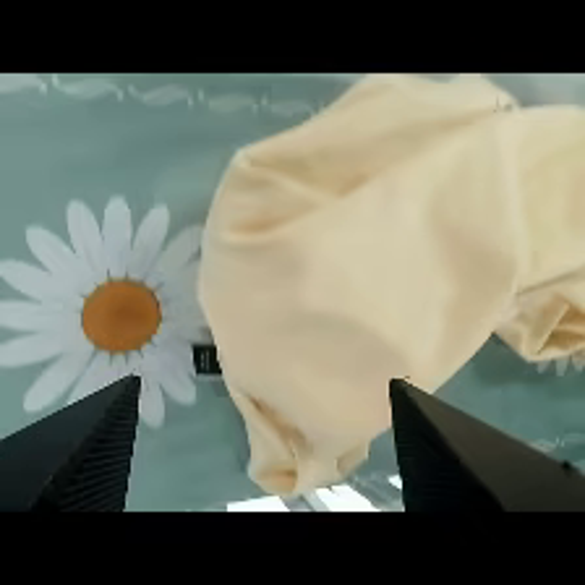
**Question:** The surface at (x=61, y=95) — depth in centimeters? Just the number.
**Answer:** 28.1

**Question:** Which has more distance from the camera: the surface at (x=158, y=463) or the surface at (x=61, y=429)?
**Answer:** surface at (x=158, y=463)

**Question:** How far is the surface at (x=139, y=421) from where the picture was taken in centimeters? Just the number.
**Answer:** 30.8

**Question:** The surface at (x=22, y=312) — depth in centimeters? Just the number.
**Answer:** 27.9

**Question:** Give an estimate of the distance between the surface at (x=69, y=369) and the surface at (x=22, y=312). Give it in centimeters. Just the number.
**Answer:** 3.4

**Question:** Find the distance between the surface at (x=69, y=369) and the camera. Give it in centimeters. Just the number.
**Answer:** 29.0

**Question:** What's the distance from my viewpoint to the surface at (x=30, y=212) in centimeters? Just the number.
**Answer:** 27.7

